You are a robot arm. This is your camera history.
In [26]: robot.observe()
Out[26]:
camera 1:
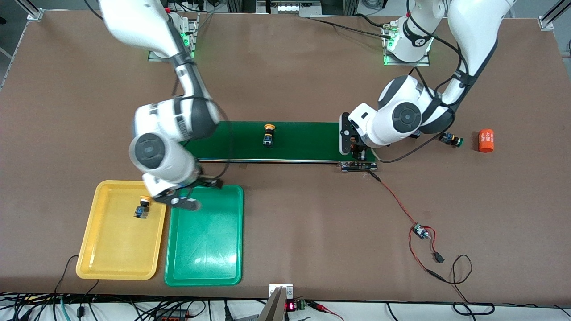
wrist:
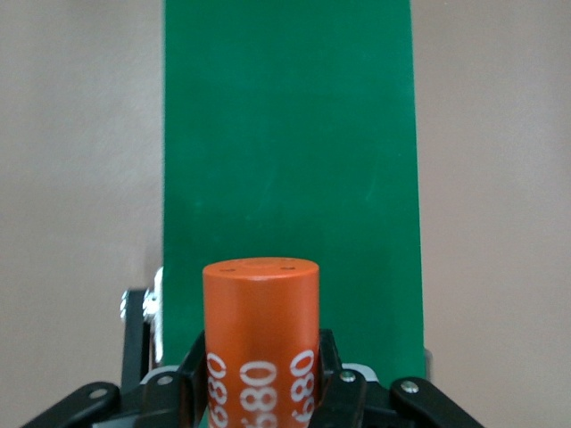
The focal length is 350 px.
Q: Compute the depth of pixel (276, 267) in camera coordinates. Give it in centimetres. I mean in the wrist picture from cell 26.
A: 13.1 centimetres
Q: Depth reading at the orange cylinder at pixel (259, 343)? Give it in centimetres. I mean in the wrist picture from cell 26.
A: 11.3 centimetres
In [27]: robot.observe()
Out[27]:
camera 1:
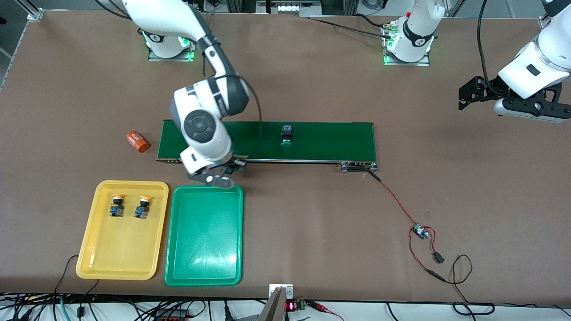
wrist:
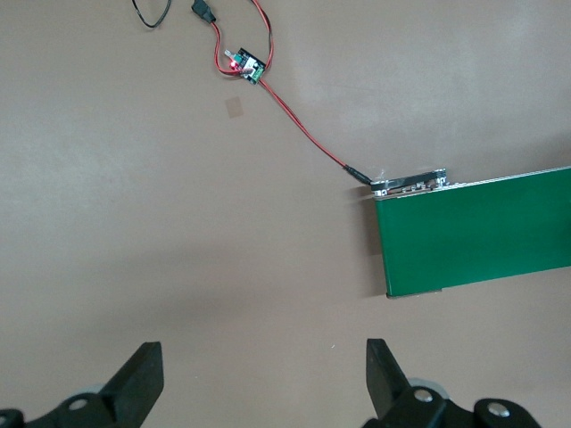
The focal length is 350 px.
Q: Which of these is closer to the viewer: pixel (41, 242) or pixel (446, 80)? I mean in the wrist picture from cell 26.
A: pixel (41, 242)
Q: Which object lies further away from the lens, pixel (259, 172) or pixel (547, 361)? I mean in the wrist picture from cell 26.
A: pixel (547, 361)
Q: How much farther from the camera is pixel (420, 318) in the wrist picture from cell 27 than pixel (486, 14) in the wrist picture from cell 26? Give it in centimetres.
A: 28.8 centimetres
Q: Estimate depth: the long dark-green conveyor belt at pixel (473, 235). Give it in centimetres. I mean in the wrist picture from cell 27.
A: 50.8 centimetres
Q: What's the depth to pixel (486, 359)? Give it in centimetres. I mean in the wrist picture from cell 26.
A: 29.0 centimetres
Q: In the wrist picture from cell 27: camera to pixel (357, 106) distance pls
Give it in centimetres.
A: 54.8 centimetres
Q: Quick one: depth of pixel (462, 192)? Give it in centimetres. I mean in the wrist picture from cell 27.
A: 50.0 centimetres
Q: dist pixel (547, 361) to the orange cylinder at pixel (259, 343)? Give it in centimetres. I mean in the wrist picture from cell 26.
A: 31.5 centimetres
